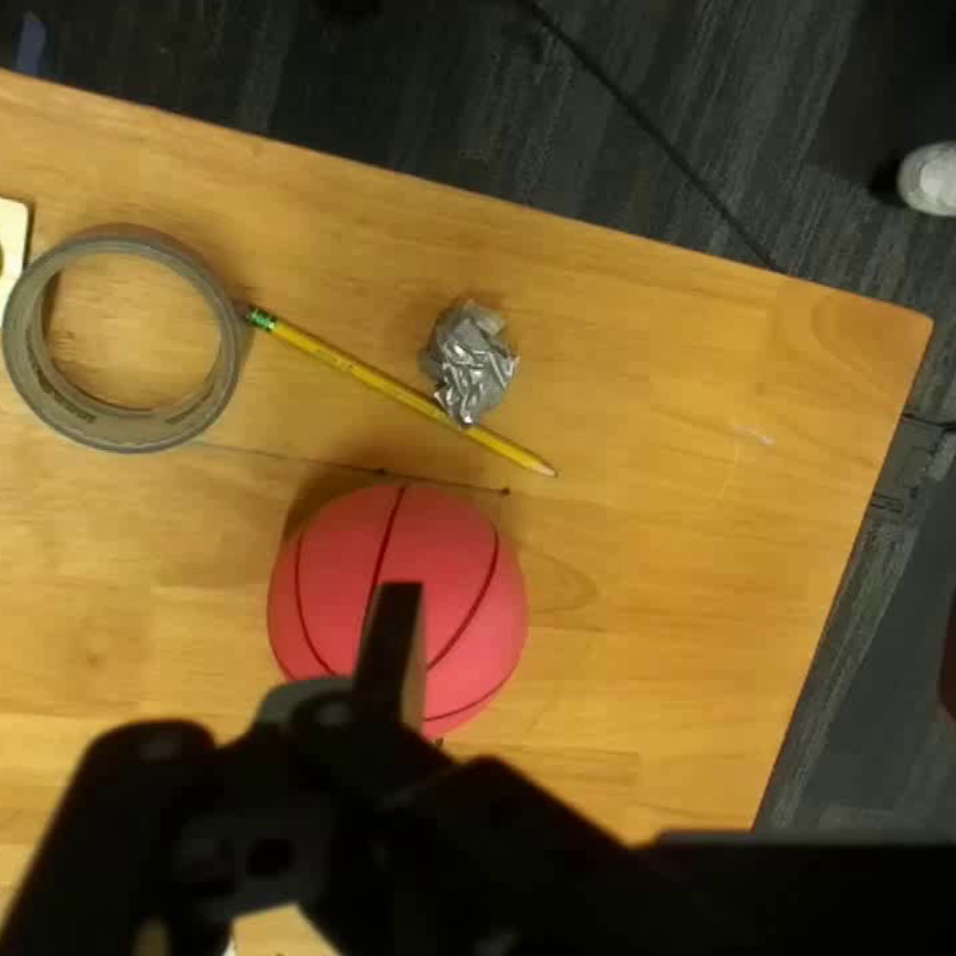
Judging by the image, how wide do you think the grey tape roll is? (in inches) Leave out the unit. 3.6
Distance between the ball near column 397, row 533 and the pencil near column 267, row 323 please
(in inches) Leave out the unit. 4.7
